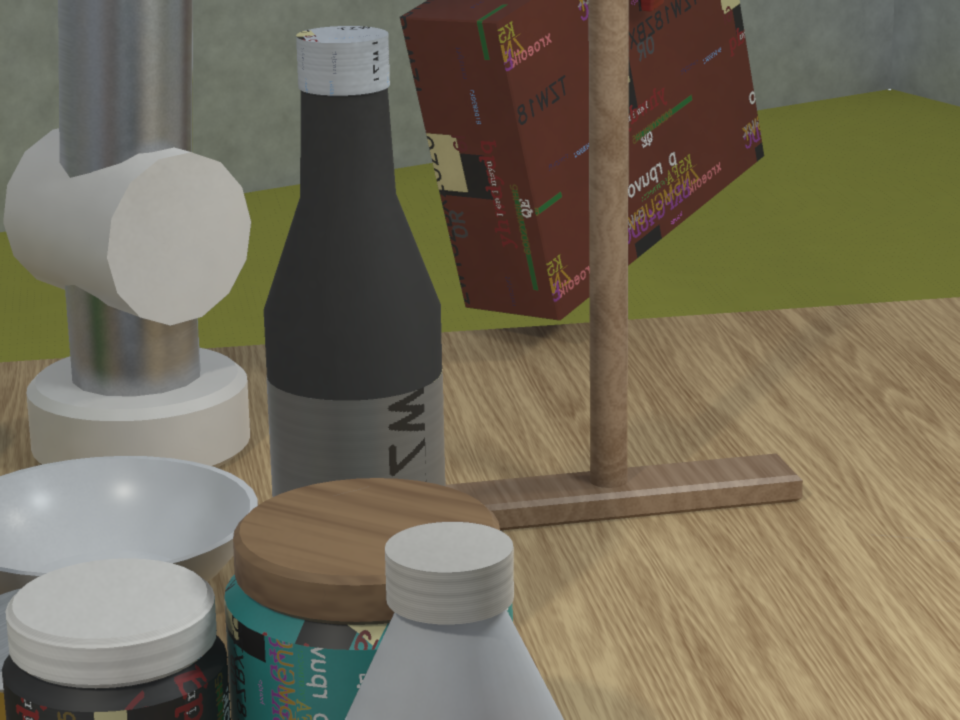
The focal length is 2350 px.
Question: Estimate the distance that separates the bowl located at x=118, y=515 and the box located at x=536, y=134. Measure in inches.
Answer: 11.9

Question: Tell me the distance from the camera to the bowl located at x=118, y=515. Measure in inches.
Answer: 37.4

Question: What's the depth of the jar located at x=115, y=645 in this frame in inches?
Answer: 25.2

Question: Which is at a greater distance from the camera, the spot at pixel x=490, y=705 or the box located at x=536, y=134?
Answer: box located at x=536, y=134

